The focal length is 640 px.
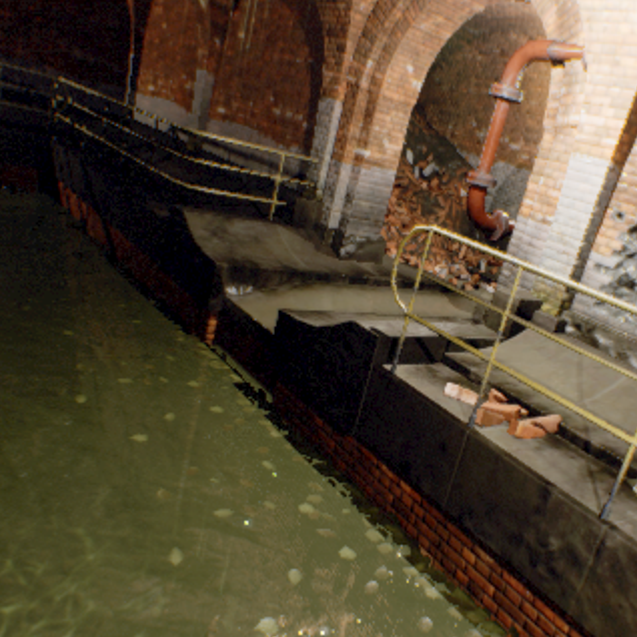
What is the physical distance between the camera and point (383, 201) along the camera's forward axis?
10.2 m

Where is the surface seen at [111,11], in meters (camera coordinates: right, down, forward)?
(-4.95, -7.57, 17.19)

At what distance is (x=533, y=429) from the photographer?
4.84 meters

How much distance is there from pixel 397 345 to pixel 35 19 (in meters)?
14.8

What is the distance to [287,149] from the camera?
1155 cm

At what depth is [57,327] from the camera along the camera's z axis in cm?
1508

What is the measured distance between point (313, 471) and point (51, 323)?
1081 centimetres

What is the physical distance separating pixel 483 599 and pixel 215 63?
12316 millimetres

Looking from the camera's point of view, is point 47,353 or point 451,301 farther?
point 47,353

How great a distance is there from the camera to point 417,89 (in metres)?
9.75

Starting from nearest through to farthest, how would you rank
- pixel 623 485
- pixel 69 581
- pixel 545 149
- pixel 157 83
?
pixel 623 485 < pixel 545 149 < pixel 69 581 < pixel 157 83

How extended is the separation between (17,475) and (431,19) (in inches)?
387

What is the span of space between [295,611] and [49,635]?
12.1ft

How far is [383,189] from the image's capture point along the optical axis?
33.3 ft

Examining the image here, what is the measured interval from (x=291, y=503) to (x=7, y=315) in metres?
11.8

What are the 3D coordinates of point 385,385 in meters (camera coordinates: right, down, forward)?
(0.62, 0.60, 5.53)

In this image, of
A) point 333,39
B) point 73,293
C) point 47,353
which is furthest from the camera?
point 47,353

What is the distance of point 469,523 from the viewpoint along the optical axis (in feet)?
15.3

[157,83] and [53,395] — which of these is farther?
[157,83]

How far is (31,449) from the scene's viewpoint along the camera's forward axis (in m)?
12.1

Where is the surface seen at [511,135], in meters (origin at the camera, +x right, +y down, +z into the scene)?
(4.28, -3.97, 13.69)

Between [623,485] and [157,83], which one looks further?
[157,83]

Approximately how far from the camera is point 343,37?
31.7 ft
